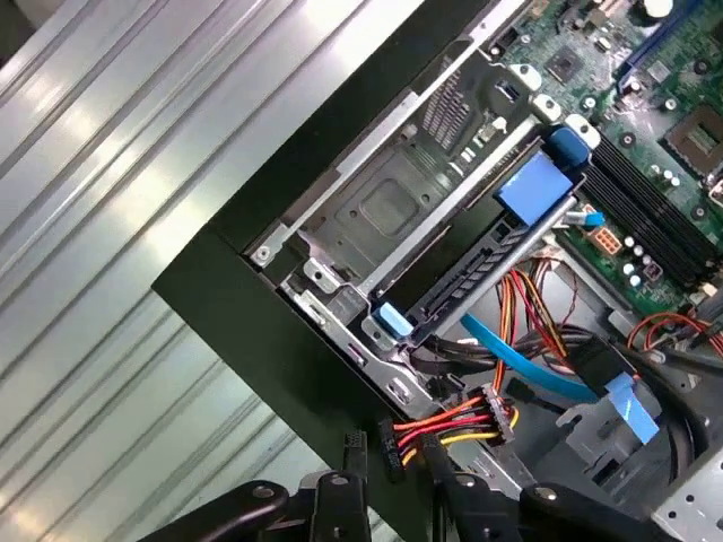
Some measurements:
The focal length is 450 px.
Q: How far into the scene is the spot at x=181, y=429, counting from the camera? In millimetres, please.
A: 360 mm
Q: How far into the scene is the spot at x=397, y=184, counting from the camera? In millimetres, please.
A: 345 mm
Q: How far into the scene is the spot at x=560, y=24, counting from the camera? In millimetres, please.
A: 321 mm
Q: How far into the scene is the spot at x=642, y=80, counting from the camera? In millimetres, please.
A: 323 mm
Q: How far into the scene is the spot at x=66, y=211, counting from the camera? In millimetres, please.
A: 358 mm
